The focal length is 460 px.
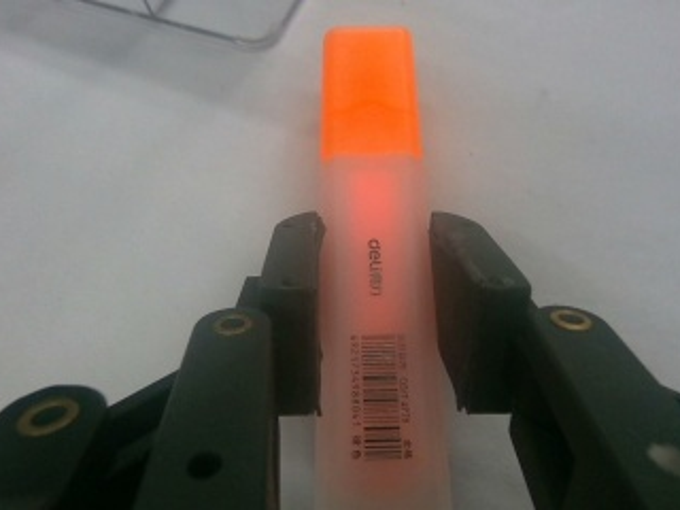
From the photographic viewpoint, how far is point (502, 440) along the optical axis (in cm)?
10.1

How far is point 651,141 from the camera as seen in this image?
129 millimetres

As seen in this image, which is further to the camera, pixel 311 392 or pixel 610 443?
pixel 311 392

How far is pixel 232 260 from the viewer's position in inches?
4.72

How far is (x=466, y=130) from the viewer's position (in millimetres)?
133

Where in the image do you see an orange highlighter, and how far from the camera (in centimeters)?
(372, 211), 9.0 centimeters

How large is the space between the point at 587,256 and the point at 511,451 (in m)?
0.052

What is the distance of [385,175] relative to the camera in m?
0.093

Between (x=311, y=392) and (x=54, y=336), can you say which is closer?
(x=311, y=392)

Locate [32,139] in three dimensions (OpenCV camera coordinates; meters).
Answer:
(-0.092, -0.035, 0.138)

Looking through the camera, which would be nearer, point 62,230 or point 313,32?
point 62,230

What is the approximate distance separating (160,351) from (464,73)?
0.117 meters

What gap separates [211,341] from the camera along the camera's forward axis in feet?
0.218

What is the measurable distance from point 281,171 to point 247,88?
1.29 inches

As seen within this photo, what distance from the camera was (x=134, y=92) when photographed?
14.3 centimetres

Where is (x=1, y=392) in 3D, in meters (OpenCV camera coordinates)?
(-0.081, 0.033, 0.109)

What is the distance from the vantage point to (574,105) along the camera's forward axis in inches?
5.32

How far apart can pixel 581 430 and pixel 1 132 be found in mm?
167
